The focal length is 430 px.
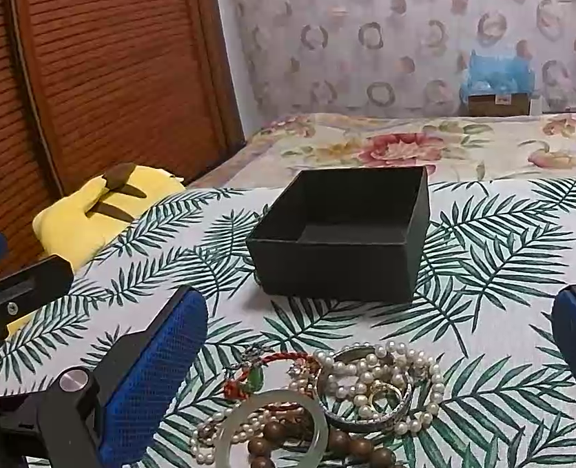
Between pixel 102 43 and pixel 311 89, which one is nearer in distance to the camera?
pixel 102 43

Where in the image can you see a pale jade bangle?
(224, 463)

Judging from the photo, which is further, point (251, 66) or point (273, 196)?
point (251, 66)

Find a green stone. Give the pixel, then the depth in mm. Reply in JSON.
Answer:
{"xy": [253, 375], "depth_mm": 288}

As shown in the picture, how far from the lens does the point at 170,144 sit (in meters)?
1.30

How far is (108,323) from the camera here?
1.231ft

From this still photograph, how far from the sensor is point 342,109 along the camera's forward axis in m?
2.29

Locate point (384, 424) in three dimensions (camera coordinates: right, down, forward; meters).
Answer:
(0.048, 0.108, 0.217)

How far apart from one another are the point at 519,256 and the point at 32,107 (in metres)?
1.01

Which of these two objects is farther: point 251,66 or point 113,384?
point 251,66

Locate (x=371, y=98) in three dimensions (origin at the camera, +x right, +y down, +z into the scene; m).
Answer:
(0.443, -0.730, 2.185)

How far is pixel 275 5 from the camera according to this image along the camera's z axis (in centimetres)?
210.8

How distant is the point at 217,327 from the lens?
1.124 feet

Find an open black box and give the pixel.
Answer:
[345,239]

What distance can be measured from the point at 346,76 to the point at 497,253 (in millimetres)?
2047

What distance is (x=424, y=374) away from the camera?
0.25 metres

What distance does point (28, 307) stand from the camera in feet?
0.52

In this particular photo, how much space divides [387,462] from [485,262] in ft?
0.64

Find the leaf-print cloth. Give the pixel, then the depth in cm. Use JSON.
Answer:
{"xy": [555, 260], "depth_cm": 29.7}

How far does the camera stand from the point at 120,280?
43.7 cm

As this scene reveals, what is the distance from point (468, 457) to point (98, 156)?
1.08m
